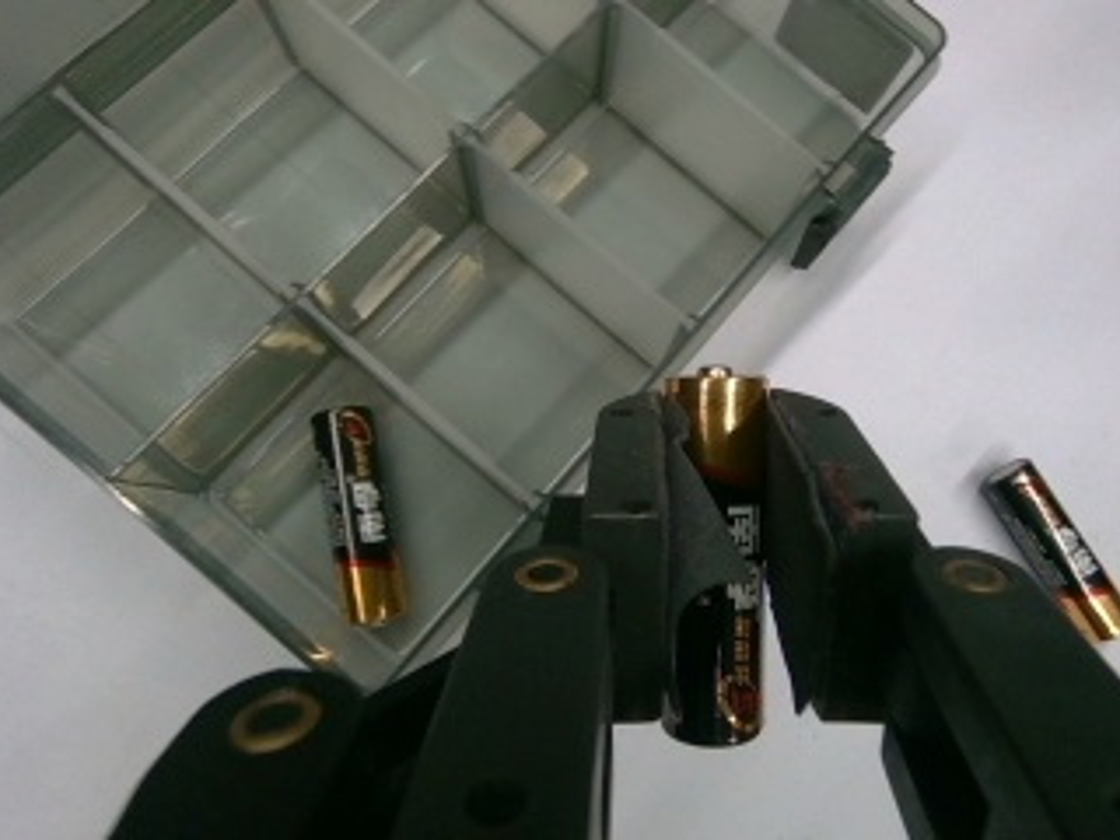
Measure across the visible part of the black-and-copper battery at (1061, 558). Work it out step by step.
Actual size ~ 4.9 cm
Edges: (1002, 470), (1113, 636)
Apparent size = sqrt((1113 - 1002)**2 + (636 - 470)**2) = 200 px
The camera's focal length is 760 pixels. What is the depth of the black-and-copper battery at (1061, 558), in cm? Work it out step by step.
Depth = focal length * actual size / apparent size = 760 * 4.9 / 200 = 18.6 cm
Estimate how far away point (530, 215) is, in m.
0.168
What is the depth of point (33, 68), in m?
0.169
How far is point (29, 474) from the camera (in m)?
0.174
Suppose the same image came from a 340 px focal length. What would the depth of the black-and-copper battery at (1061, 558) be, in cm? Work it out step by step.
Depth = focal length * actual size / apparent size = 340 * 4.9 / 200 = 8.3 cm
